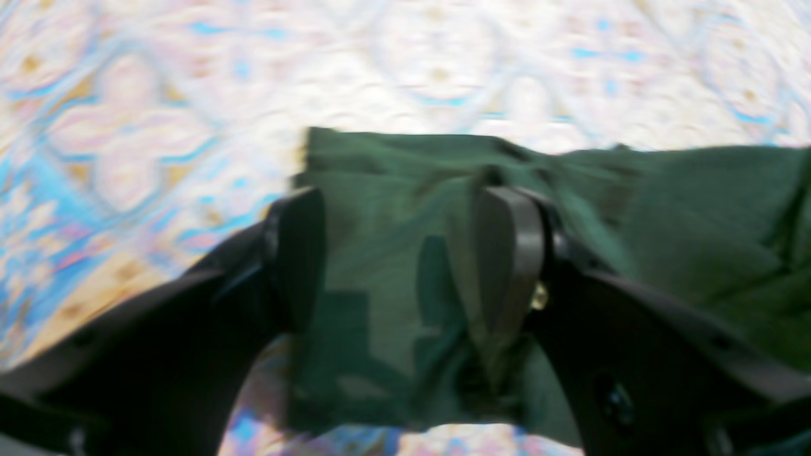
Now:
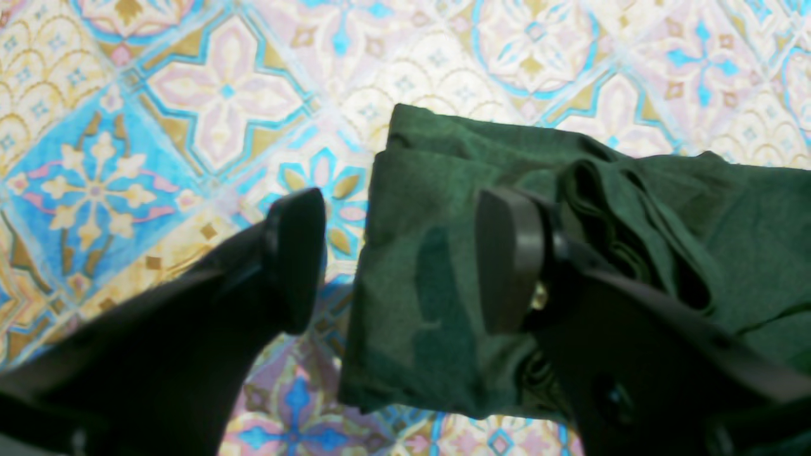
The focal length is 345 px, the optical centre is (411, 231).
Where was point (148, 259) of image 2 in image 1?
[63, 311]
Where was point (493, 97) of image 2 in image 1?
[405, 109]
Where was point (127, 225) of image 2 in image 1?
[43, 276]
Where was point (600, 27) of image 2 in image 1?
[503, 32]
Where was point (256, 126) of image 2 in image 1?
[164, 162]
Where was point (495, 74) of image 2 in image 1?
[404, 86]
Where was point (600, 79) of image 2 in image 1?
[508, 82]
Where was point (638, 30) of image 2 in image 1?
[540, 32]
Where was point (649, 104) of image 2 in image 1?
[560, 101]
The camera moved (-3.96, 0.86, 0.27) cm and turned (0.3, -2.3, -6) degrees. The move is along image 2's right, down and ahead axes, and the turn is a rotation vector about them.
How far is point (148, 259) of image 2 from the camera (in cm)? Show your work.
Match in image 1: (63, 311)
Lens distortion: small
Corrected for the turn = (63, 311) rotated by (-0.3, 2.3, 6) degrees = (83, 275)
Disparity in x = 83 - 148 = -65 px
Pixels from centre = 83 - 411 = -328 px
Depth = (focal length × move right - pixels from centre × move ahead) / disparity = (345 × (-3.96) - (-328) × 0.27) / (-65) = (-1366.2 - (-88.56)) / (-65) = -1277.64 / (-65) = 19.7 cm
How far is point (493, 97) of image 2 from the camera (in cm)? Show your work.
Match in image 1: (405, 109)
Lens distortion: small
Corrected for the turn = (405, 109) rotated by (-0.3, 2.3, 6) degrees = (432, 112)
Disparity in x = 432 - 493 = -61 px
Pixels from centre = 432 - 411 = 21 px
Depth = (focal length × move right - pixels from centre × move ahead) / disparity = (345 × (-3.96) - 21 × 0.27) / (-61) = (-1366.2 - 5.67) / (-61) = -1371.87 / (-61) = 22.5 cm
